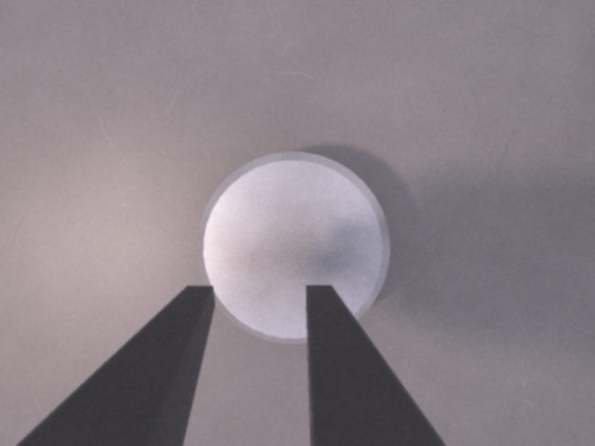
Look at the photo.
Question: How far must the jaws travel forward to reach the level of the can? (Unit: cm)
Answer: 6.3 cm ahead.

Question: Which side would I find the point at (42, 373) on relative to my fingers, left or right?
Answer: The answer is left.

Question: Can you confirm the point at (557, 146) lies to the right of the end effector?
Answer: yep

